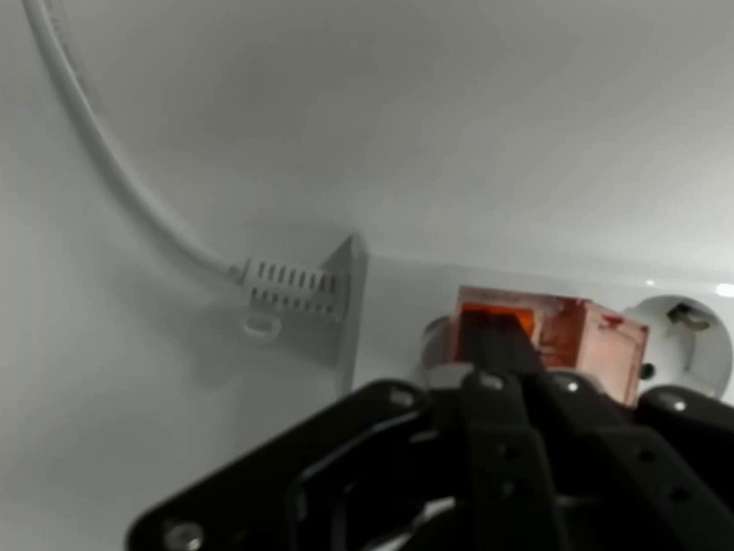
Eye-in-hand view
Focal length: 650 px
Input: Which has the lower depth value, the surface at (398, 406) or the surface at (559, 204)?
Output: That's the surface at (398, 406).
Input: Please report the distance between the lens and the surface at (367, 22).
Output: I'd estimate 0.188 m.
Input: How far would I have to move to get from the surface at (559, 204) to the surface at (154, 515) in a straight line?
Output: I get 0.155 m.
